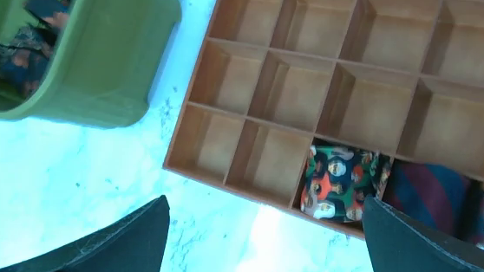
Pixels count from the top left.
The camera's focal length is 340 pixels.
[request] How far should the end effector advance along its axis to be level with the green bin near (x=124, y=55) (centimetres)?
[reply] 29 centimetres
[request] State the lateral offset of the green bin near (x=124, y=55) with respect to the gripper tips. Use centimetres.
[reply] Left: 18 centimetres
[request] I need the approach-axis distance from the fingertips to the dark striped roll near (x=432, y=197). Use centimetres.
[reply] 8 centimetres
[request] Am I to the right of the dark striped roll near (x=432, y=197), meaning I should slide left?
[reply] No
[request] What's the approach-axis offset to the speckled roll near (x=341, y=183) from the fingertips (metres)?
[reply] 0.11 metres
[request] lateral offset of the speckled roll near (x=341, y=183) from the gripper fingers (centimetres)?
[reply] Right: 7 centimetres
